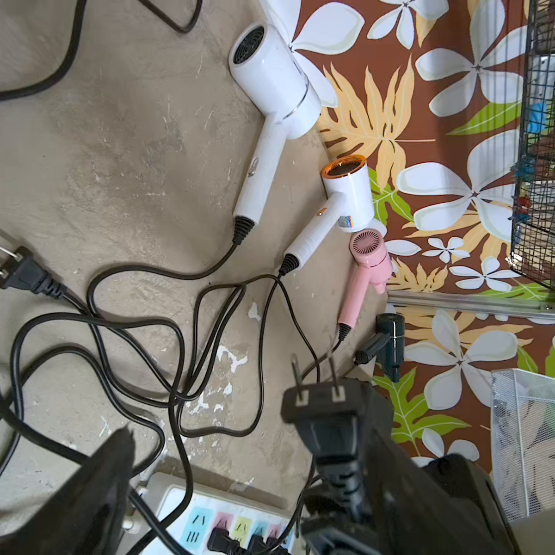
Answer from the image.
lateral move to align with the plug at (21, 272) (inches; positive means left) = 6.0
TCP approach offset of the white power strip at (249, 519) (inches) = 5.9
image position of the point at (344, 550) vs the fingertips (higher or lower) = lower
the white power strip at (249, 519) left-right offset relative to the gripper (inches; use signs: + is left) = 0.2
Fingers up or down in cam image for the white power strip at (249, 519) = down
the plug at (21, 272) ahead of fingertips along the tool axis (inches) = 4.7
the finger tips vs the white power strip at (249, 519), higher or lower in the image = higher
